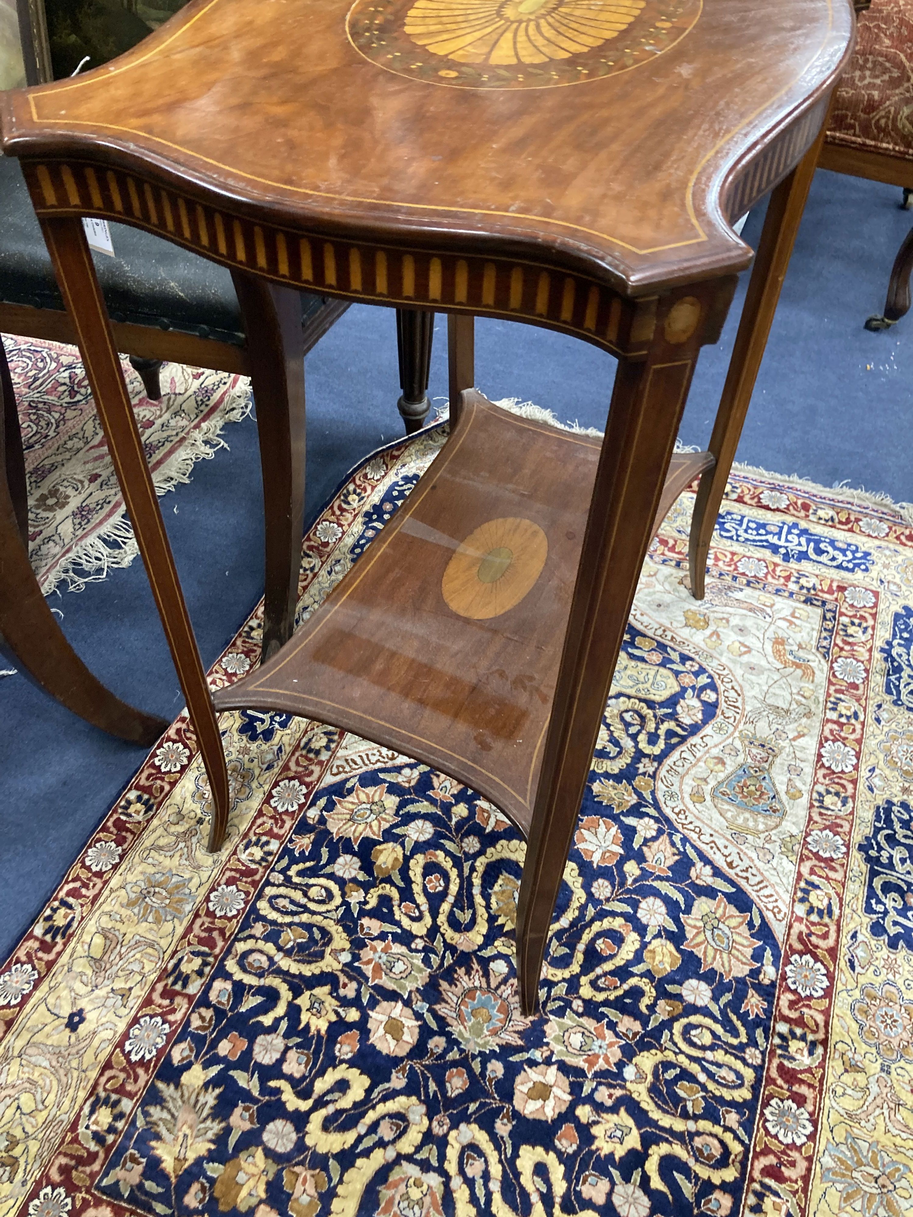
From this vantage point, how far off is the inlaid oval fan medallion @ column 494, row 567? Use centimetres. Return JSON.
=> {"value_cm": 107.0}
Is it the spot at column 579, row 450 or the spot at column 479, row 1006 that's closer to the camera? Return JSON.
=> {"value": "spot at column 479, row 1006"}
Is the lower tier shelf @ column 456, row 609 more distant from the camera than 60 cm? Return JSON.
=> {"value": true}
